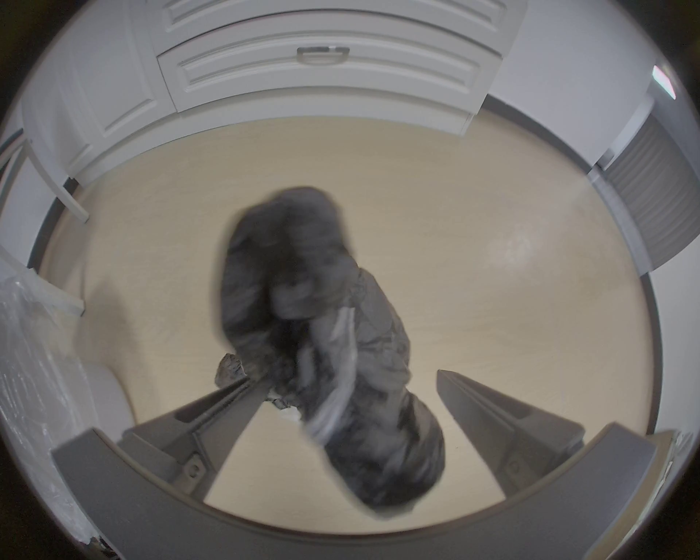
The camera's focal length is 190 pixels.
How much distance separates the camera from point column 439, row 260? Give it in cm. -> That's 24.3 centimetres.
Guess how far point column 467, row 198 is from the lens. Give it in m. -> Looks like 0.303 metres.
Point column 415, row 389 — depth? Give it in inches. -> Approximately 7.1 inches.
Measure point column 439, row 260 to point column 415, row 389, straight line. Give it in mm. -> Close to 166 millimetres.
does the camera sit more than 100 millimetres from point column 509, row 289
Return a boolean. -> true
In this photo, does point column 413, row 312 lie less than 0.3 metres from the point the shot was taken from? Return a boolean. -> true
